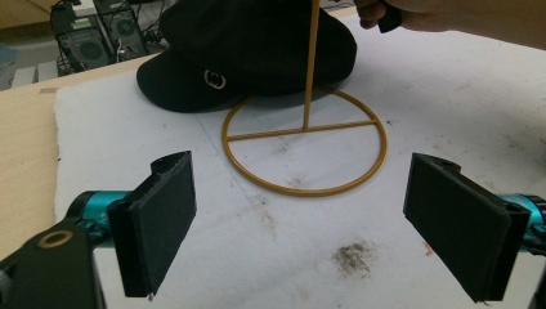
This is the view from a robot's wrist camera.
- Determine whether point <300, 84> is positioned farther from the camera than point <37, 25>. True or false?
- False.
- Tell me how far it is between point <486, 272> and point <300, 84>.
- Approximately 0.266 m.
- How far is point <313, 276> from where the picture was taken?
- Approximately 0.187 m.
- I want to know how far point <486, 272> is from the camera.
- Approximately 0.068 m.
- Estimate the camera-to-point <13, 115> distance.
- Approximately 0.335 m.
